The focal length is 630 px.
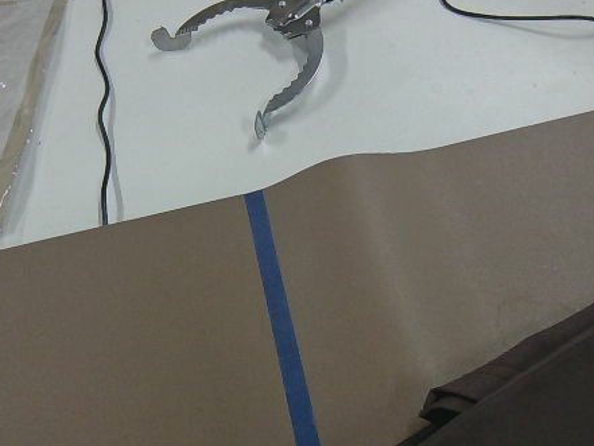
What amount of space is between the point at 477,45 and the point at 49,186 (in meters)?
0.365

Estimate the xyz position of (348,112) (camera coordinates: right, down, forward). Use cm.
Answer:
(4.1, -8.7, 50.3)

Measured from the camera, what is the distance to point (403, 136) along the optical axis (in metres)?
0.482

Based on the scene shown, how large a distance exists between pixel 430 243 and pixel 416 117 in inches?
8.12

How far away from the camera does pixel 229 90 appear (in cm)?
53.1

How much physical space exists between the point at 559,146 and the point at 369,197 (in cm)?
10.5

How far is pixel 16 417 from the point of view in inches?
11.17

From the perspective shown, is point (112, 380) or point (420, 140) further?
point (420, 140)

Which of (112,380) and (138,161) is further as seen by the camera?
(138,161)

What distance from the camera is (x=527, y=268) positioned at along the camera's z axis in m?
0.295

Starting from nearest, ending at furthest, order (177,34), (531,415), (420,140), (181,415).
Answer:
1. (531,415)
2. (181,415)
3. (420,140)
4. (177,34)

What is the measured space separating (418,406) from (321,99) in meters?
0.309

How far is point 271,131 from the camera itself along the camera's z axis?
50.1 cm

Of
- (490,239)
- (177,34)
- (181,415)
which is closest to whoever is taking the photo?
(181,415)

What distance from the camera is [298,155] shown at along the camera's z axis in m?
0.483

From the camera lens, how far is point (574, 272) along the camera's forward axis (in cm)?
29.1

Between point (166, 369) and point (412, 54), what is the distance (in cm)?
35.6

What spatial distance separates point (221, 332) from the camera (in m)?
0.295

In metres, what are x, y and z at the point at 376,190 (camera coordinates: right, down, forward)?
(0.041, -0.017, 0.327)

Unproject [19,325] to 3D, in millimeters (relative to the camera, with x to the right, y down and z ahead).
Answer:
(-137, 51, 310)

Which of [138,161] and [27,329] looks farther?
[138,161]

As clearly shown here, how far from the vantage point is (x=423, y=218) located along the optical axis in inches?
12.44

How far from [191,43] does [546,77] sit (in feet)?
0.991
